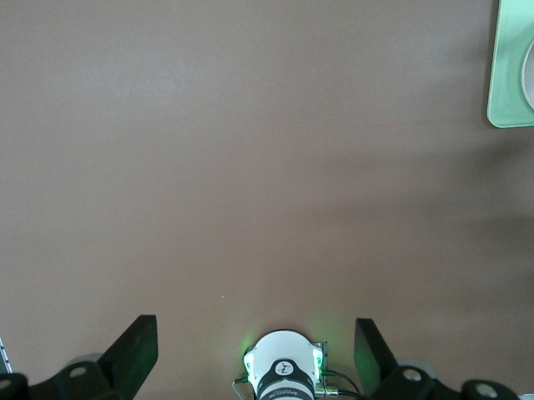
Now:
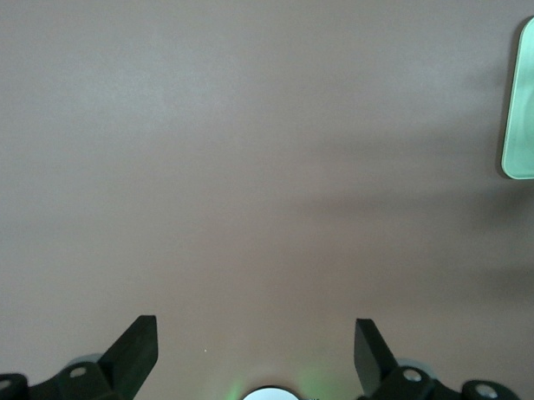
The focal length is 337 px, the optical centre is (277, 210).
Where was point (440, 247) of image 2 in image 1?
[435, 194]
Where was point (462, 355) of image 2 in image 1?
[457, 297]
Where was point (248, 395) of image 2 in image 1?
[262, 337]
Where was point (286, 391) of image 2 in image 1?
[297, 334]
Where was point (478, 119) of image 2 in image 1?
[465, 74]
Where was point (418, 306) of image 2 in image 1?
[416, 251]
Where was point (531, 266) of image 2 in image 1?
[517, 211]
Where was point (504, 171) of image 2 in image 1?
[489, 120]
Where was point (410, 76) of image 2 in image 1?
[403, 36]
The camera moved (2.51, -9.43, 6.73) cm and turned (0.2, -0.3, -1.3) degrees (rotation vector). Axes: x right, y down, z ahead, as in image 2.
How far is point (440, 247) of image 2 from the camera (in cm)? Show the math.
In image 1: (435, 194)
Lens distortion: small
Corrected for the turn = (435, 194) rotated by (-0.2, 0.3, 1.3) degrees = (437, 199)
Shift in y = 199 - 247 = -48 px
Pixels from centre = 199 - 210 = -11 px
Depth = (focal length * move down - pixels from centre * move ahead) / shift = (337 * (-9.43) - (-11) * 6.73) / (-48) = (-3177.91 - (-74.03)) / (-48) = -3103.88 / (-48) = 64.7 cm
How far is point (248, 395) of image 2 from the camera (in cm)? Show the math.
In image 1: (262, 337)
Lens distortion: small
Corrected for the turn = (262, 337) rotated by (-0.2, 0.3, 1.3) degrees = (261, 338)
Shift in y = 338 - 395 = -57 px
Pixels from centre = 338 - 210 = 128 px
Depth = (focal length * move down - pixels from centre * move ahead) / shift = (337 * (-9.43) - 128 * 6.73) / (-57) = (-3177.91 - 861.44) / (-57) = -4039.35 / (-57) = 70.9 cm
